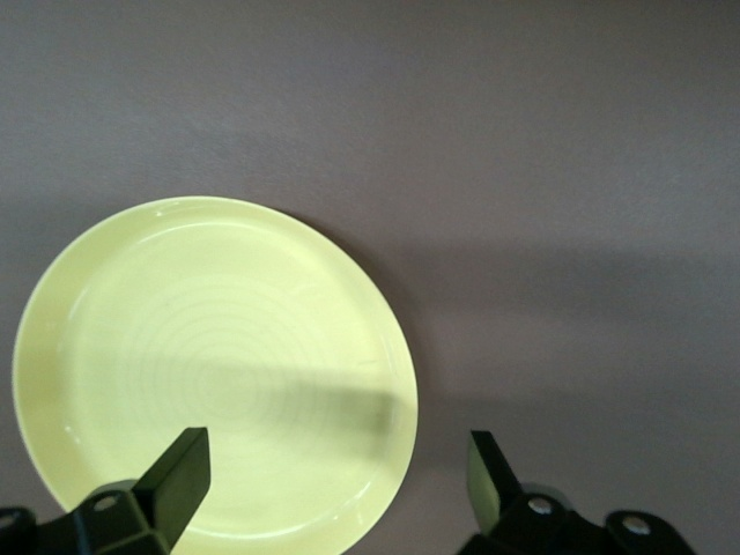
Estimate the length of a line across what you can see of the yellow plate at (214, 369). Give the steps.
Actual span ≈ 18.0 cm
Edge pixels: (12, 375), (414, 375)
Apparent span = 414 - 12 = 402 px
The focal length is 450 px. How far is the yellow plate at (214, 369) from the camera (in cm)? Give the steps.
Depth = focal length × actual span / apparent span = 450 × 18.0 / 402 = 20.1 cm
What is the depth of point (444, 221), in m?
0.200
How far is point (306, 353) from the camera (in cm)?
20.7
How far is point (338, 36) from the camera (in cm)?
19.1
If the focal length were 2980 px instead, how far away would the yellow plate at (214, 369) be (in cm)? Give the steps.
Depth = focal length × actual span / apparent span = 2980 × 18.0 / 402 = 133.4 cm
